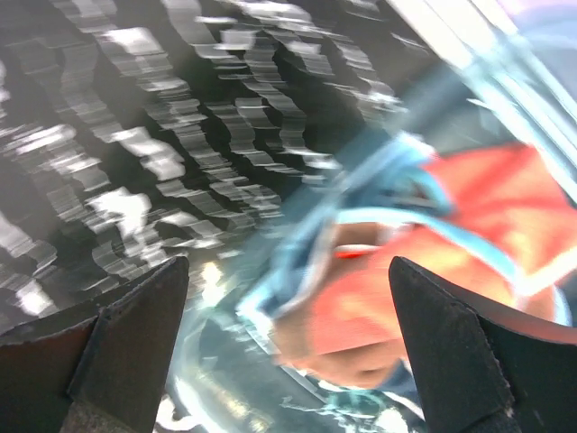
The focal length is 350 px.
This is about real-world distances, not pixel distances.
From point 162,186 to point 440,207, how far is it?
211 mm

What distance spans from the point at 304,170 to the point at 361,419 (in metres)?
0.243

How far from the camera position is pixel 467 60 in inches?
10.16

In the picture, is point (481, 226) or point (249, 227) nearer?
point (481, 226)

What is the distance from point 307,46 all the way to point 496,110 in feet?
0.494

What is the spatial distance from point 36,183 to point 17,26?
116 mm

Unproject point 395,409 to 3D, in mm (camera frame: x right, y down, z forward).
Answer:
(98, 179, 333)

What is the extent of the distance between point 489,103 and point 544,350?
0.843 ft

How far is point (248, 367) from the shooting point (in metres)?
0.324

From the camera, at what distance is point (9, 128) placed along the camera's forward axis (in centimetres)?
27.6

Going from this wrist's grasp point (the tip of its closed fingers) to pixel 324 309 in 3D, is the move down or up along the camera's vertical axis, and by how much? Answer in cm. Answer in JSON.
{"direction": "down", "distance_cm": 4.2}

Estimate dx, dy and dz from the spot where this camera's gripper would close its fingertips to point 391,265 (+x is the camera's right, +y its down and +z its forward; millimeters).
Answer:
(44, 0, 2)

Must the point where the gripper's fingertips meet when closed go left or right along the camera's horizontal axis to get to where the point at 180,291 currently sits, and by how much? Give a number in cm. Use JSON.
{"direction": "left", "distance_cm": 4.2}

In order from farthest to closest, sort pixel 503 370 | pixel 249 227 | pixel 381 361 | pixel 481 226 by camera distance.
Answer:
pixel 249 227, pixel 381 361, pixel 481 226, pixel 503 370

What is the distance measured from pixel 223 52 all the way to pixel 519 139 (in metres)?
0.236

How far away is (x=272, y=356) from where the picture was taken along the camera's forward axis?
12.63 inches

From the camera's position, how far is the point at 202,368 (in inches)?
12.81

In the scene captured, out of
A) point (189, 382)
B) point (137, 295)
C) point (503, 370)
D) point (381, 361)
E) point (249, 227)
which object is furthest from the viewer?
point (189, 382)

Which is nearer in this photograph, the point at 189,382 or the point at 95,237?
the point at 95,237

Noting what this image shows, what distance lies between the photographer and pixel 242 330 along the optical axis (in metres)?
0.315

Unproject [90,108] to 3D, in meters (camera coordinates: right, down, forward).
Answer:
(-0.156, -0.087, 0.271)

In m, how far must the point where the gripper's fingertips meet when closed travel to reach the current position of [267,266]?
0.152

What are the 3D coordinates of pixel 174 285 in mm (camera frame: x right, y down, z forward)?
(-44, 24, 132)

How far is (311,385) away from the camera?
32.8 centimetres

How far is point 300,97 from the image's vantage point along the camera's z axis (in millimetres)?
267

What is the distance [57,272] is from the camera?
305mm

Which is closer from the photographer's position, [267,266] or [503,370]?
[503,370]
